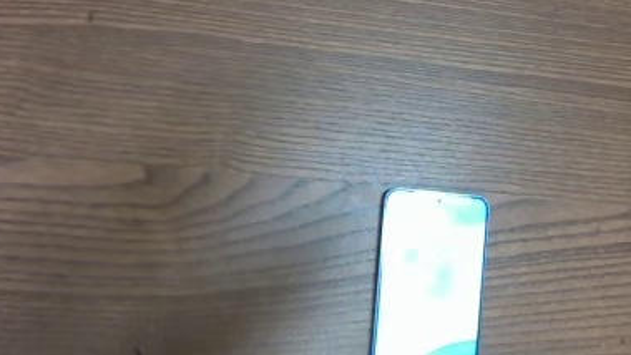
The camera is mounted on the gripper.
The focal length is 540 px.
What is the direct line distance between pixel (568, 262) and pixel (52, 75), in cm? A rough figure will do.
37cm
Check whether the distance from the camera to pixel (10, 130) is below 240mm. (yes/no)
No
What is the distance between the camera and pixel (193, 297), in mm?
359mm
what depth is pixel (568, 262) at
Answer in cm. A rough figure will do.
38cm
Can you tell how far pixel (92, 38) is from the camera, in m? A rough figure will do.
0.37m
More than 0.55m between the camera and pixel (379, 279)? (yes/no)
No
